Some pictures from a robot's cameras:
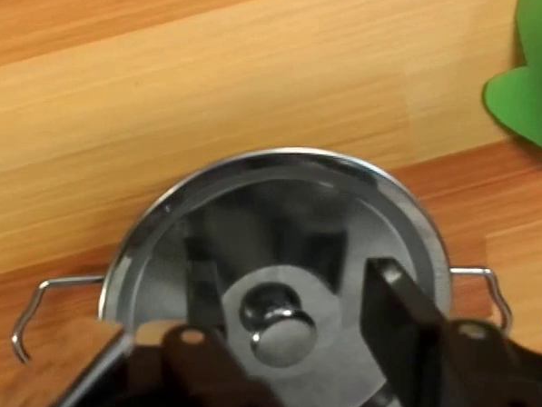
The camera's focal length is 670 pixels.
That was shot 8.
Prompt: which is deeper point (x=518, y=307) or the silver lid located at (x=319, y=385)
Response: That would be point (x=518, y=307).

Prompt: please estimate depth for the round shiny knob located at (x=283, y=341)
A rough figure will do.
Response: Looks like 18 centimetres.

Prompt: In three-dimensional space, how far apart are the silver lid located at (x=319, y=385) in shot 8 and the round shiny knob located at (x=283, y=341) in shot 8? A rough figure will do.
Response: It's about 2 centimetres.

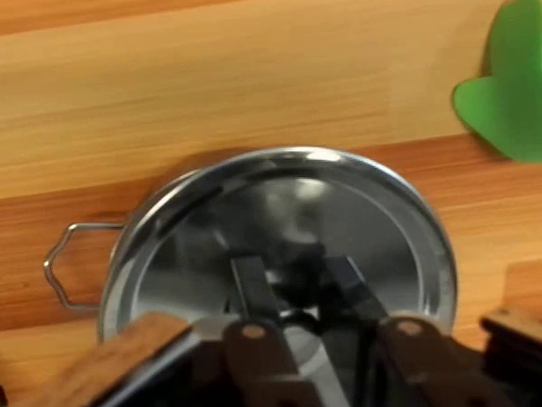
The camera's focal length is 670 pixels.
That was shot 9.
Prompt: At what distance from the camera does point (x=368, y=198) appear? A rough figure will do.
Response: It's roughly 20 centimetres from the lens.

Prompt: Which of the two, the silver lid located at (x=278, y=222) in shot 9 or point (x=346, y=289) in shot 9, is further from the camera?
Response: The silver lid located at (x=278, y=222) in shot 9.

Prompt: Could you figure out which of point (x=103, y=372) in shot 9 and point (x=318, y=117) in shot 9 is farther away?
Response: Point (x=318, y=117) in shot 9, by depth.

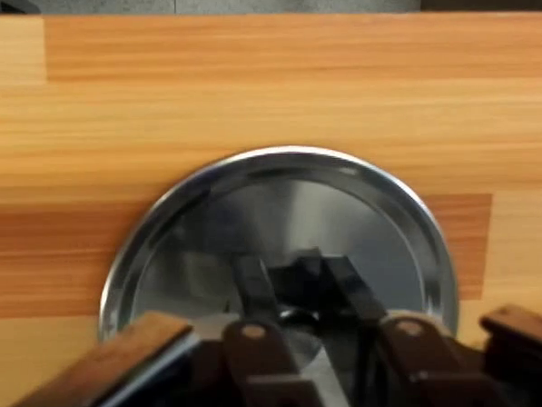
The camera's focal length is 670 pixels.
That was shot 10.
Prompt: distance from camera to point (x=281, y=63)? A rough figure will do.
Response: Depth: 17 centimetres.

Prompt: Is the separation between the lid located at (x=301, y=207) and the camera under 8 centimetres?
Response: no

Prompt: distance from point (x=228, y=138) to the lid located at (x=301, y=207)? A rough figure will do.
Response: They're about 3 centimetres apart.

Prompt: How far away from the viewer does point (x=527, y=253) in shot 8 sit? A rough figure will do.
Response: 23 centimetres.

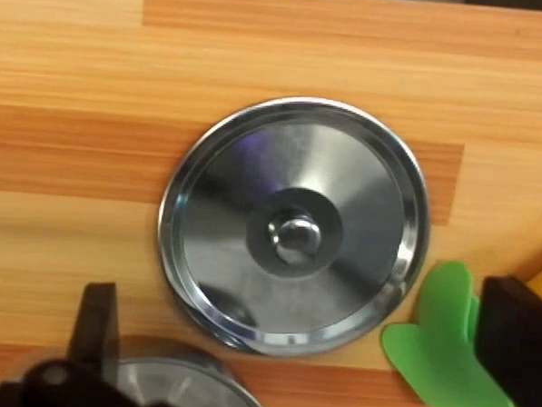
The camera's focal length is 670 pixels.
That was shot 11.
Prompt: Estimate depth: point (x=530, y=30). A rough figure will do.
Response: 25 centimetres from the camera.

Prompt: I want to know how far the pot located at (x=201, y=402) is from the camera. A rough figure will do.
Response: 24 centimetres, roughly.

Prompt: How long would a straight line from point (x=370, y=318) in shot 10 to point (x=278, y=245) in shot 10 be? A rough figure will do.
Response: My estimate is 5 centimetres.

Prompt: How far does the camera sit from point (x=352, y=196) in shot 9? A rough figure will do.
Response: I'd say 20 centimetres.

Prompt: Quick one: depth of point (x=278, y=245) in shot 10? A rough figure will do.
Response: 18 centimetres, roughly.

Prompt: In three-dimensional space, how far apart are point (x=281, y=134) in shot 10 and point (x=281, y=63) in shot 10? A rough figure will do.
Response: My estimate is 2 centimetres.

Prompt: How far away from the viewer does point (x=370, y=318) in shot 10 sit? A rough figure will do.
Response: Looks like 13 centimetres.

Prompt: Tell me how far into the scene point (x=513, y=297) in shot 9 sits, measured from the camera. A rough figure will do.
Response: Roughly 30 centimetres from the viewpoint.

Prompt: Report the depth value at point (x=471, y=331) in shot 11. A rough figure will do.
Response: Approximately 24 centimetres.

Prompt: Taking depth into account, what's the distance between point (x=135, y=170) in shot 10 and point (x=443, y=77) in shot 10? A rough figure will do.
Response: Straight line: 8 centimetres.

